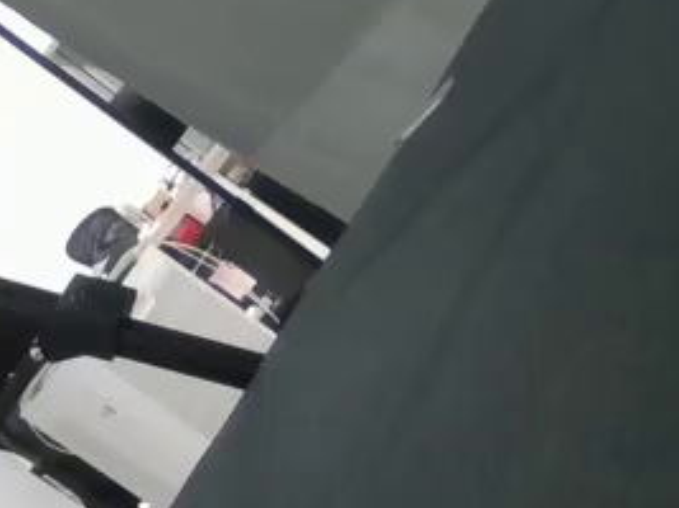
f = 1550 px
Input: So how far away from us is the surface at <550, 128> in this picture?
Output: 450 millimetres
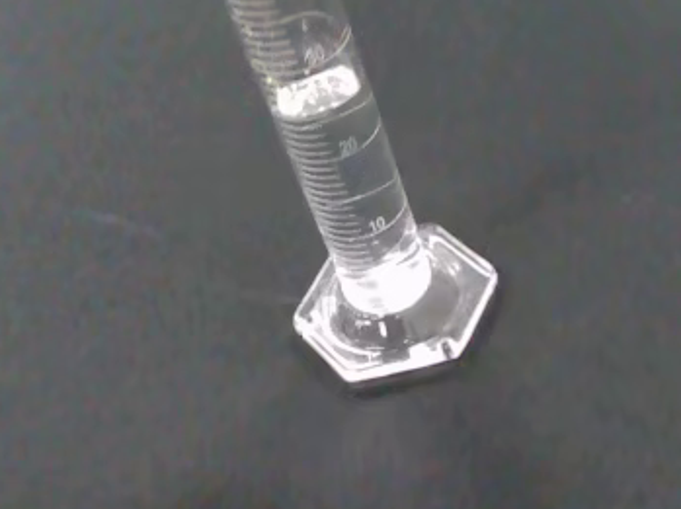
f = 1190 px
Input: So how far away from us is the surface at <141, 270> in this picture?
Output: 405 millimetres
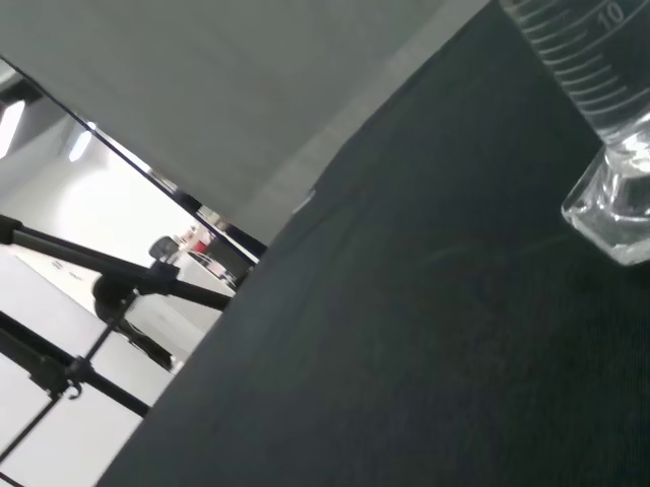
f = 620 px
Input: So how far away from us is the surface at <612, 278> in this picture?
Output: 144 millimetres
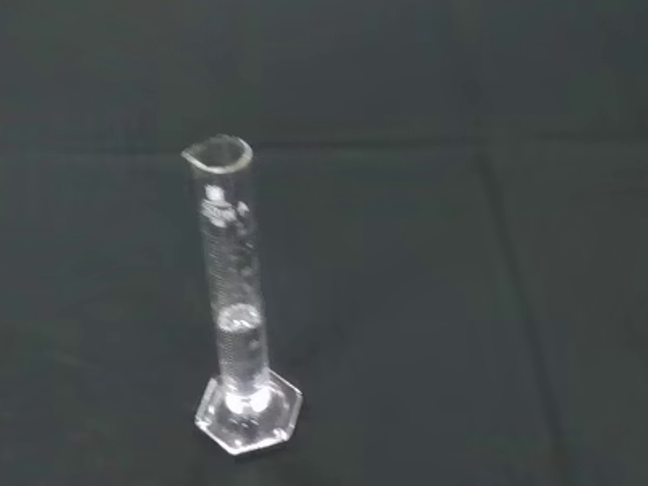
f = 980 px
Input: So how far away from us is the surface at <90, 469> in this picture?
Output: 567 millimetres
